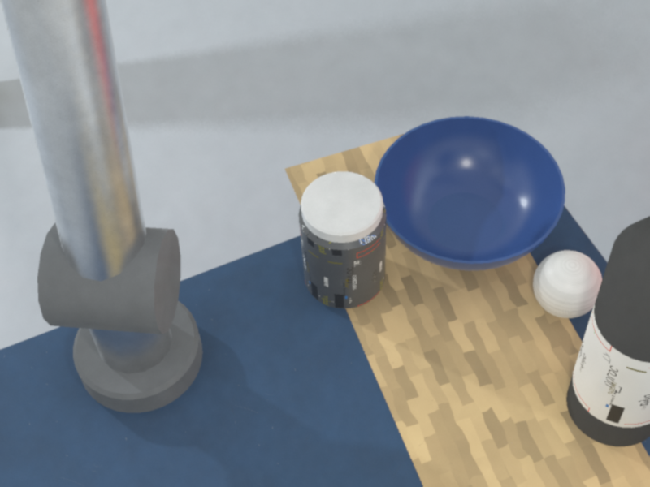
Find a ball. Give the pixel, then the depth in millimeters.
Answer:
(567, 284), 997 millimeters

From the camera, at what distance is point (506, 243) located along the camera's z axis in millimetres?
1095

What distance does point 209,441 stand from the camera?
0.981 m

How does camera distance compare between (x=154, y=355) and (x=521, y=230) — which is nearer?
(x=154, y=355)

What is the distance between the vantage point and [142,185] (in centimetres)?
204.3

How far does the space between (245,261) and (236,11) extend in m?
1.346

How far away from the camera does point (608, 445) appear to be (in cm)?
96.2

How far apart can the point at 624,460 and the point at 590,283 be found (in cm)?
16.8

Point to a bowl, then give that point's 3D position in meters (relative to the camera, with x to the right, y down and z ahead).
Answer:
[470,192], at (0.158, -0.055, 1.139)

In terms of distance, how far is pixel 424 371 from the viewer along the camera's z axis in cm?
101.6

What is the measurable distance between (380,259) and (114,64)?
0.356m

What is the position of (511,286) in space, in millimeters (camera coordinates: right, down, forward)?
(191, 45, 1070)

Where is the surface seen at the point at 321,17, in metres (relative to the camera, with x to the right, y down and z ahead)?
(-0.008, -0.500, 2.310)

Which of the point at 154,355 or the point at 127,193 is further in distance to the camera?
the point at 154,355

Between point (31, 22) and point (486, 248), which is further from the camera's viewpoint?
point (486, 248)

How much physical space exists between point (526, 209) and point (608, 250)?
0.858m

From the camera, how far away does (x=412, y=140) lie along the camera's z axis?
112.2 centimetres

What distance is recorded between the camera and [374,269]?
3.345ft

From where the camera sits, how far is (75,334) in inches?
41.62
